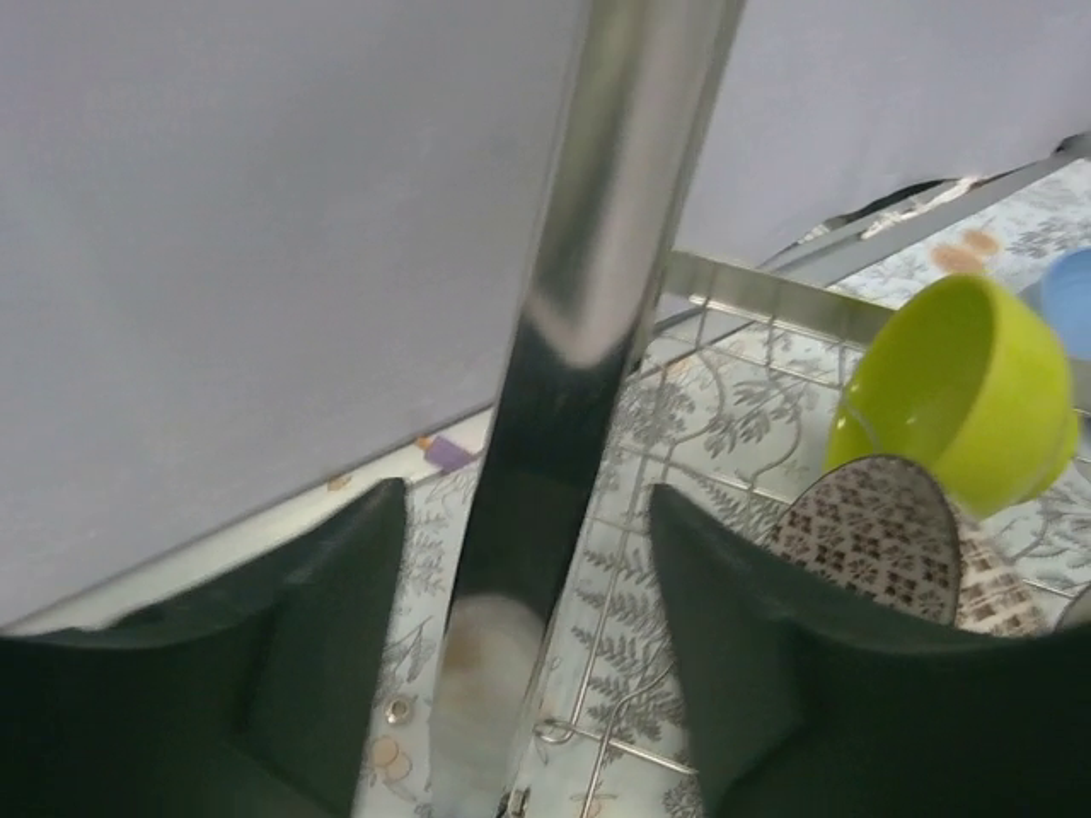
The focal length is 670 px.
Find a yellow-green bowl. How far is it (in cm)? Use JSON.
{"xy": [986, 416], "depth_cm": 23.3}
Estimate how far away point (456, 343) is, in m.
0.33
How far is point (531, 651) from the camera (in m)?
0.13
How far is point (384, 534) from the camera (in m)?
0.13
